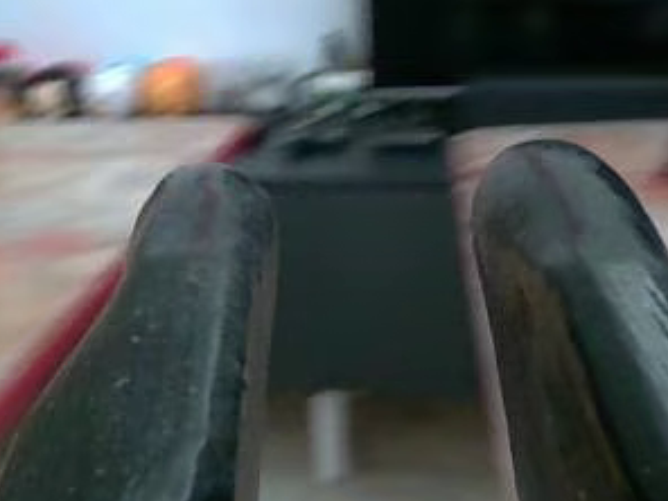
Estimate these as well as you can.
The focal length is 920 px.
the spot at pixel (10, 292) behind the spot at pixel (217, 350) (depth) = 493 mm
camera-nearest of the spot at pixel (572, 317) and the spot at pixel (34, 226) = The spot at pixel (572, 317)
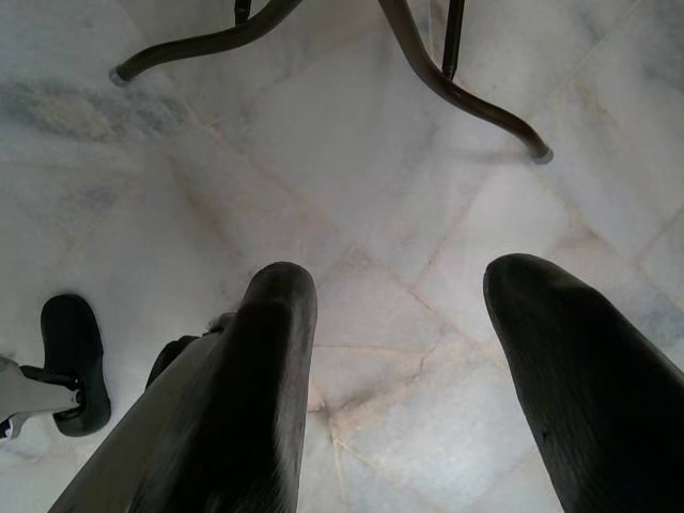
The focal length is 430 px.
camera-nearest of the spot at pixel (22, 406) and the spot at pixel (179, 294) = The spot at pixel (22, 406)
